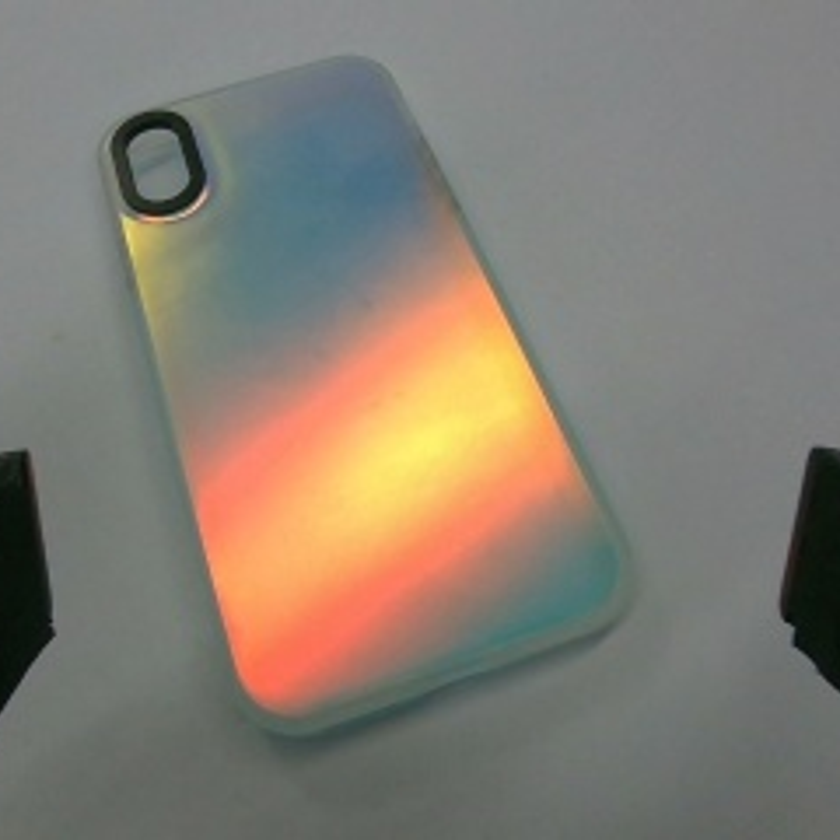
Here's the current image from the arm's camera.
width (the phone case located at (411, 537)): 7.5 centimetres
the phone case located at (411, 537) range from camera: 14.8 centimetres
